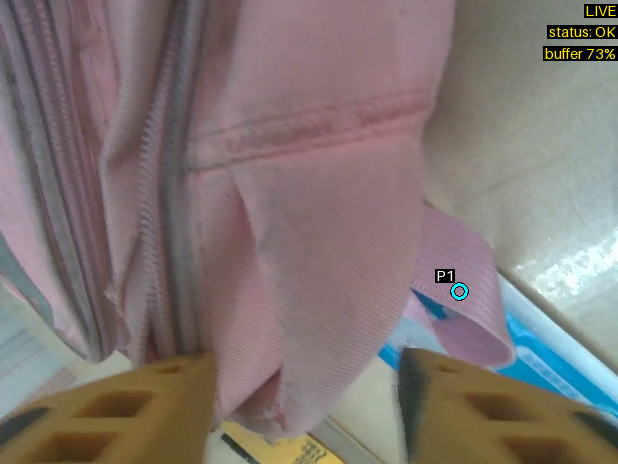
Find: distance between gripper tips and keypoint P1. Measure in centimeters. 6 centimetres
